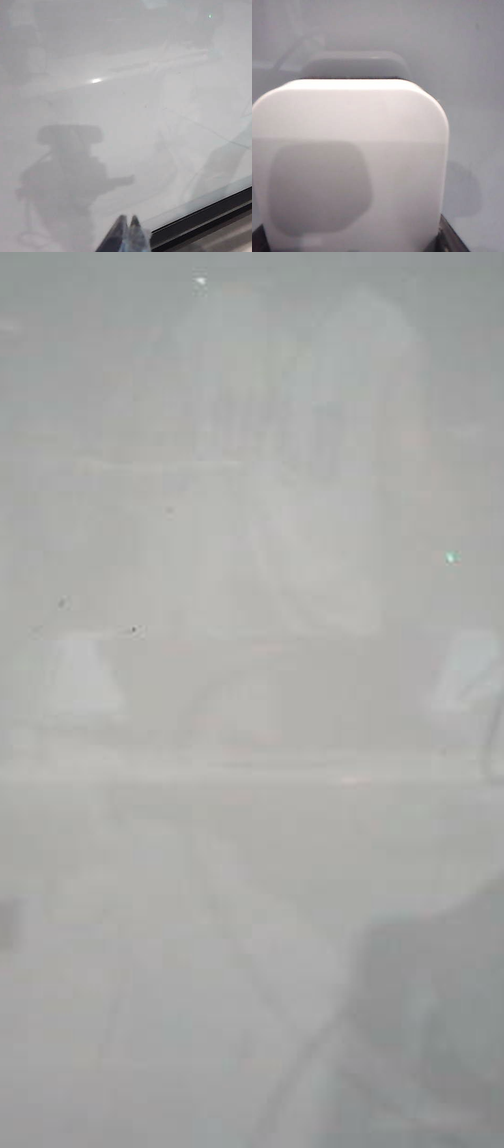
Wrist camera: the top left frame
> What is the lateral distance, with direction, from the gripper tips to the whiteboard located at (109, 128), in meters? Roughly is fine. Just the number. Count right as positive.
-0.05
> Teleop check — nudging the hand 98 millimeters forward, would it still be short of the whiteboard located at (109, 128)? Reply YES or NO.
YES.
